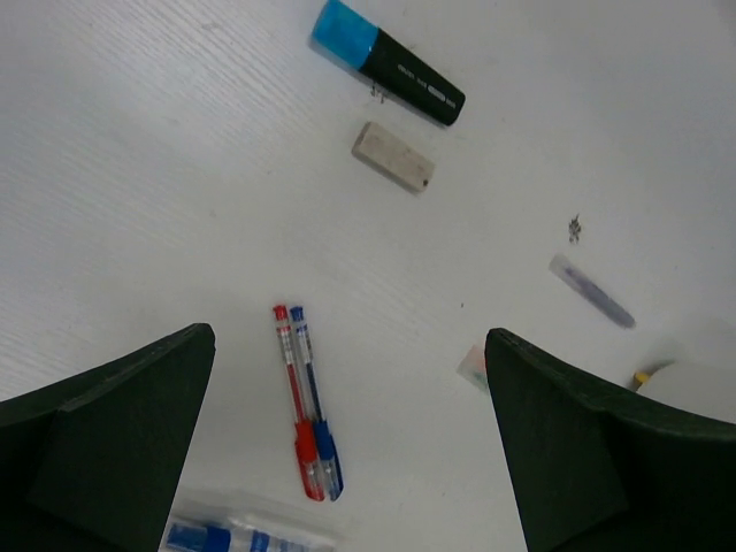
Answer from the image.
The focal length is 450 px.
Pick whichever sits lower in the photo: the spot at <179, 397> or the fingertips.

the spot at <179, 397>

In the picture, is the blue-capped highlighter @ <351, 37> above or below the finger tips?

above

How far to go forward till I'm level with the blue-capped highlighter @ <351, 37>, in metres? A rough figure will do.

0.19 metres

